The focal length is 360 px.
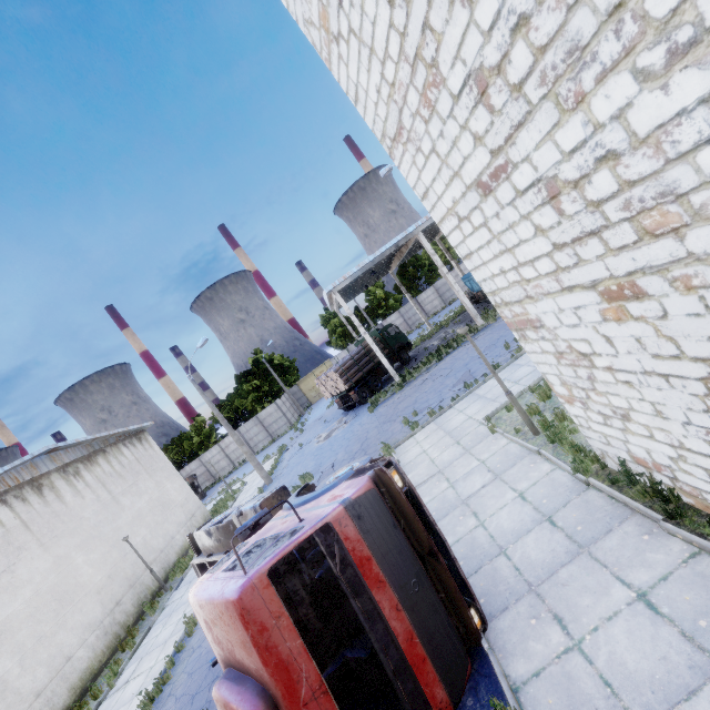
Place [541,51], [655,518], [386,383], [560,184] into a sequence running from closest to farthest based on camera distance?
[541,51] → [560,184] → [655,518] → [386,383]

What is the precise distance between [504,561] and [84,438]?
21.3 m

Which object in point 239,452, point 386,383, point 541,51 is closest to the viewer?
point 541,51

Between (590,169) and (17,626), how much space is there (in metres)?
19.7

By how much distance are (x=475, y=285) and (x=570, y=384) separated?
2393 centimetres

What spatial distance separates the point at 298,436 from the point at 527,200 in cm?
3149

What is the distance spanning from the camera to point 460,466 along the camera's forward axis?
393 inches

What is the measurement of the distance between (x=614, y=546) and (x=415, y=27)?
726cm

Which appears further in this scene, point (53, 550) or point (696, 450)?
point (53, 550)

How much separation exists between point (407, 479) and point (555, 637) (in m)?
2.68

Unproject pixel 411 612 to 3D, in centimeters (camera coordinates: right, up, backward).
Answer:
(72, -330, -454)

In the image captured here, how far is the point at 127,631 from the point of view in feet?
47.8

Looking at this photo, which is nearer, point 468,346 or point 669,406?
point 669,406

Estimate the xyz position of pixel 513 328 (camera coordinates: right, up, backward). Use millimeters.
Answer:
(2855, 471, -6410)

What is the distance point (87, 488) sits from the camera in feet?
58.8

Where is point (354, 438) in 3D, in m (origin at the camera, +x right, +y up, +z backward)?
(-0.03, -4.69, -19.88)

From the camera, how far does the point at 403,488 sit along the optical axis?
17.9 ft

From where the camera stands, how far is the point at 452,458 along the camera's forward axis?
10695 mm

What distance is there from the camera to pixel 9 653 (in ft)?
37.9

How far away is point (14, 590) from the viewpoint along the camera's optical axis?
12.7 meters

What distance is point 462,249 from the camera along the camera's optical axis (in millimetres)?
6172

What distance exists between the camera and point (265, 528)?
563 cm

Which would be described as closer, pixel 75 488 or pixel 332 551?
pixel 332 551
